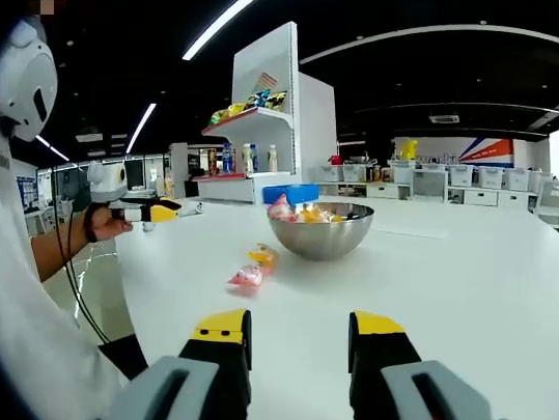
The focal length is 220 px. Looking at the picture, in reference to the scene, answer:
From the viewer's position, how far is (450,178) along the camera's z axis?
1735 millimetres

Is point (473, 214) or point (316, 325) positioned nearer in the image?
point (316, 325)

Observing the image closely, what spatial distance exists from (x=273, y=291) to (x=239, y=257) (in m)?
0.161

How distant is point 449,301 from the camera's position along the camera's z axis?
19.9 cm

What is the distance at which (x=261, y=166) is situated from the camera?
1.505 meters

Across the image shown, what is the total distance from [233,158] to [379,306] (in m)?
1.327

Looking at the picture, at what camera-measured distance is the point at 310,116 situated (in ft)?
10.446

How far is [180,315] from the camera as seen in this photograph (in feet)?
0.781

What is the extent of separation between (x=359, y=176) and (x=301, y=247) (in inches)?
98.61

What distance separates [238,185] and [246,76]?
1.029 meters

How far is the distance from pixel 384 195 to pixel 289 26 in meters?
2.021

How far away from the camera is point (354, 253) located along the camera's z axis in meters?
0.412

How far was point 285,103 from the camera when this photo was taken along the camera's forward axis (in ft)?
4.340

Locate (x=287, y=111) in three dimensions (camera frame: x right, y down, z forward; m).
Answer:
(0.042, -0.639, 1.319)

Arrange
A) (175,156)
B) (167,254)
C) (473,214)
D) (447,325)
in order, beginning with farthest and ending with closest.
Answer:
(175,156) → (473,214) → (167,254) → (447,325)

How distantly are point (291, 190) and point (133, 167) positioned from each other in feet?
23.029

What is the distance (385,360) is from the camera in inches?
2.30

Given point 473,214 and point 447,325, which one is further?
point 473,214

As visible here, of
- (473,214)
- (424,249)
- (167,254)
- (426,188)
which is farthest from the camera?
(426,188)

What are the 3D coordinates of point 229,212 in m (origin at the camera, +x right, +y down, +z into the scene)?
(-0.230, 0.010, 0.994)

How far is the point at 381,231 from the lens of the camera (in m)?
0.538

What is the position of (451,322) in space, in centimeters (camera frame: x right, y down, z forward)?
(18.7, 12.8, 16.3)

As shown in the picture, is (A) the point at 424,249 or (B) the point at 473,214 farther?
(B) the point at 473,214
